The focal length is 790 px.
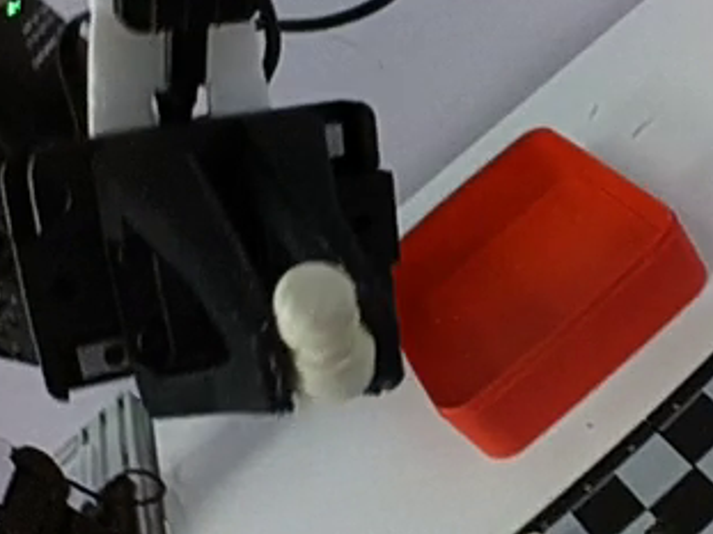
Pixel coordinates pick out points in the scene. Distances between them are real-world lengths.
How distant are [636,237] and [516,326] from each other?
10.3cm

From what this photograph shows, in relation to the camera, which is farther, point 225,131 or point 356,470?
point 356,470

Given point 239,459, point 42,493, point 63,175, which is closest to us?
point 63,175

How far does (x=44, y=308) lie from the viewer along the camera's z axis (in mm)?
188

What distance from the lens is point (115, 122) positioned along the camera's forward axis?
198 millimetres

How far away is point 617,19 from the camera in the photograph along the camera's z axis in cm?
73.6

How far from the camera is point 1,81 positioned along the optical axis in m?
0.23

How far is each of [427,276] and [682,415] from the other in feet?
0.85

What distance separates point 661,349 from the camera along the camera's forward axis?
17.54 inches

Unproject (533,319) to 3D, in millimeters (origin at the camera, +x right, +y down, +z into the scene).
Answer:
(120, 37, 530)

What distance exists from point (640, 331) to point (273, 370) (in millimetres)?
368

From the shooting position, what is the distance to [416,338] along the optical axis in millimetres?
595

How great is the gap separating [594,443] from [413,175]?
37.2 centimetres

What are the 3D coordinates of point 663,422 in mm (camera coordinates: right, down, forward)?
(162, 87, 397)

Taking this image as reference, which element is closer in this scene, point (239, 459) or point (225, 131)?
point (225, 131)

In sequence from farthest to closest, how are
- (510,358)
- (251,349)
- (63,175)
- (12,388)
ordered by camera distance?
(12,388)
(510,358)
(63,175)
(251,349)

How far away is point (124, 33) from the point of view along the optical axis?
18.3 cm

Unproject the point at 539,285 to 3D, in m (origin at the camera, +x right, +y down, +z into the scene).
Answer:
(0.129, 0.014, 0.548)

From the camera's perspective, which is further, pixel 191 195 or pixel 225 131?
pixel 225 131

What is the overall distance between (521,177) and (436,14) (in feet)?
0.62

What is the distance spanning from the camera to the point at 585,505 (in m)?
0.40

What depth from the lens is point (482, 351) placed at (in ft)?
1.77

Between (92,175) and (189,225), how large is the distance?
4.3 centimetres
